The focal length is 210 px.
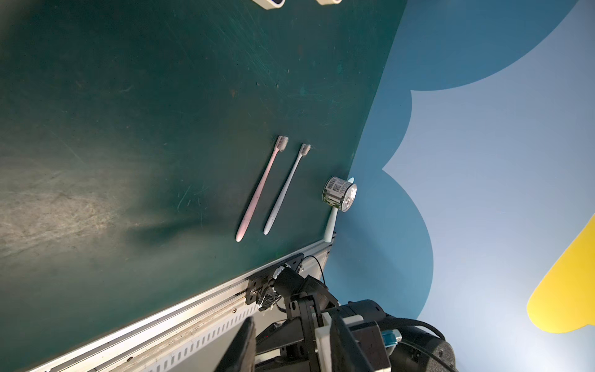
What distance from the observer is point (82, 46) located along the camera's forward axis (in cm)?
15.4

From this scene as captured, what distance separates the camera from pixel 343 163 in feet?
1.949

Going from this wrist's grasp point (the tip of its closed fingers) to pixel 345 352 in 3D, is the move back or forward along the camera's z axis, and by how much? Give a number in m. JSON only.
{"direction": "back", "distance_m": 0.024}

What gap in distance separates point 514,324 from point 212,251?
72.4cm

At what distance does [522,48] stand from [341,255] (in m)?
0.650

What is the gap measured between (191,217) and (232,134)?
4.63 inches

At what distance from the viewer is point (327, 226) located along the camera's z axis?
25.21 inches

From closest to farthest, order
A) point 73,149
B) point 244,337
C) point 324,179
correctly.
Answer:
point 244,337, point 73,149, point 324,179

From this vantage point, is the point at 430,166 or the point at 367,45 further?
the point at 430,166

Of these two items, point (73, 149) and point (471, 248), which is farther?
point (471, 248)

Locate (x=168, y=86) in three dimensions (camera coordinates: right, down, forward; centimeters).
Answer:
(-12.2, -10.6, 20.4)

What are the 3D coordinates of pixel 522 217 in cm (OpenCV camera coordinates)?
(53.2, 3.1, 48.2)

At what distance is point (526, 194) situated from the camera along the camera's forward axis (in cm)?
47.5

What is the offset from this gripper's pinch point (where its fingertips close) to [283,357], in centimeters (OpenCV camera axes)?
(-1.1, 10.8, 13.3)

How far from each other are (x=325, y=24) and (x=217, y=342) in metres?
0.588

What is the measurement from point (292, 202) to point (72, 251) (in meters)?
0.340

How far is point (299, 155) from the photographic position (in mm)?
407

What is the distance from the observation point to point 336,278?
75.6 centimetres

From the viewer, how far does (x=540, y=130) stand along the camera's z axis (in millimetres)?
452

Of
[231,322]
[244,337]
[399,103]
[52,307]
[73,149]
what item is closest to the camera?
[244,337]

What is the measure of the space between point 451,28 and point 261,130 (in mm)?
555

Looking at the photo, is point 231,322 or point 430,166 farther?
point 430,166

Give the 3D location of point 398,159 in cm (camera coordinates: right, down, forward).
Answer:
(30.5, -11.6, 59.8)

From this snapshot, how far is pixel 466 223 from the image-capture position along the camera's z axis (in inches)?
21.17

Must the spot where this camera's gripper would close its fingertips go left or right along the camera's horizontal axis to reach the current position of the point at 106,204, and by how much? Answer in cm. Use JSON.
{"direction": "left", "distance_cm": 18.0}

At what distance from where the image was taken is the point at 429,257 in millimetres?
591

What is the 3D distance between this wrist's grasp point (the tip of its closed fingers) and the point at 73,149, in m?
0.214
